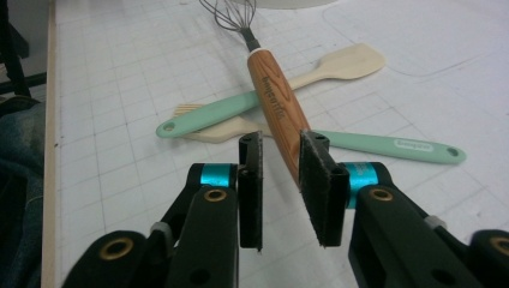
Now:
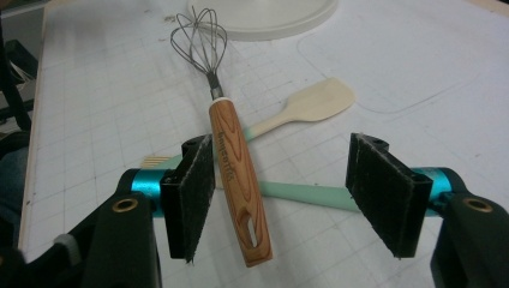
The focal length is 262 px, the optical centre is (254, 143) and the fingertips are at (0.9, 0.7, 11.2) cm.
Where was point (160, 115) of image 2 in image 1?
[189, 70]
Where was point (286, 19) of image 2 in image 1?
out of view
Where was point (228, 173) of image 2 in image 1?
[278, 112]
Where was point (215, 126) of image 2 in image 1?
[258, 72]
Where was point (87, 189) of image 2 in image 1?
[119, 133]
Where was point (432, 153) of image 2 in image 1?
[465, 110]
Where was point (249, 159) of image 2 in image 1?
[296, 101]
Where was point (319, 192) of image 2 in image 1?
[362, 139]
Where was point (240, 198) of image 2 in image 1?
[294, 133]
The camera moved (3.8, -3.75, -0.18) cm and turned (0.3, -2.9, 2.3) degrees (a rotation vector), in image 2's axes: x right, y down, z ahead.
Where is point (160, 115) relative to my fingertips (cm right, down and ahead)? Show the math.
In image 1: (189, 70)
Lens distortion: small
Corrected for the turn = (189, 70) rotated by (-0.3, 2.9, -2.3) degrees = (200, 75)
Parallax in x = 200 - 160 = 40 px
Pixels from centre = 200 - 254 = -54 px
Depth = (focal length × move right - pixels from centre × move ahead) / parallax = (262 × 3.8 - (-54) × (-0.18)) / 40 = (995.6 - 9.72) / 40 = 985.88 / 40 = 24.6 cm
Right of the camera = (x - centre x) × depth / focal length = (160 - 254) × 24.6 / 262 = -8.8 cm
Down from the camera = (y - centre y) × depth / focal length = (115 - 143) × 24.6 / 262 = -2.6 cm
Offset = (right, down, depth) - fingertips = (-8.8, -2.6, 24.6) - (0.9, 0.7, 11.2) = (-9.7, -3.3, 13.4) cm
If I closed now, would that point be between the fingertips? no
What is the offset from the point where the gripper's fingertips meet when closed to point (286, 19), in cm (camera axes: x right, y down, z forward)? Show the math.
In image 1: out of view, so can't triangulate
Estimated depth ≈ 31.0 cm
Right of the camera ≈ 3.7 cm
Down from the camera ≈ -14.8 cm
Offset = (right, down, depth) - fingertips = (3.7, -14.8, 31.0) - (0.9, 0.7, 11.2) = (2.8, -15.5, 19.8) cm
If I closed now, would that point be between the fingertips? no
